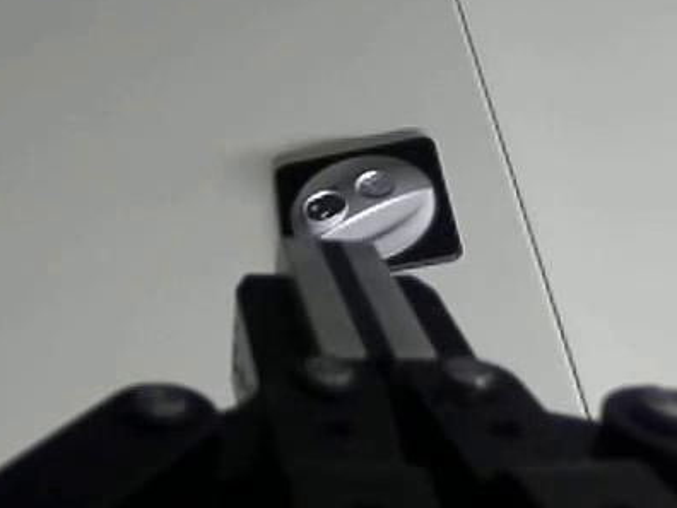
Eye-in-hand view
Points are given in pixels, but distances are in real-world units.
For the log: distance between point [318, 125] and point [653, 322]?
About 21.3 centimeters

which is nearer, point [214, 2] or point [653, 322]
Point [653, 322]

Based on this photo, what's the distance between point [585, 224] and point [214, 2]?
About 28.9 centimeters

